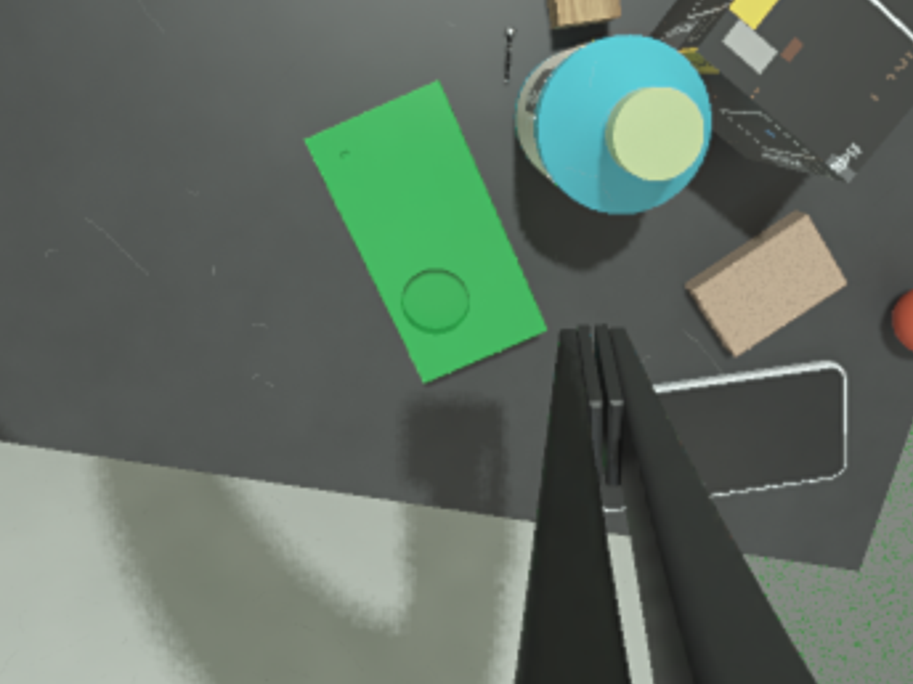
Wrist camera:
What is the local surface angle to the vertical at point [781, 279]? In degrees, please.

90°.

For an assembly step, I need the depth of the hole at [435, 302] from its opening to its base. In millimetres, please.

11 mm.

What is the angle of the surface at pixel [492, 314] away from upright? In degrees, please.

90°.

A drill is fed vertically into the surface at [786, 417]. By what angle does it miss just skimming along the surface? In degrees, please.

90°.

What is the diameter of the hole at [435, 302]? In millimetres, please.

34 mm.

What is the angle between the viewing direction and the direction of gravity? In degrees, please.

18°.

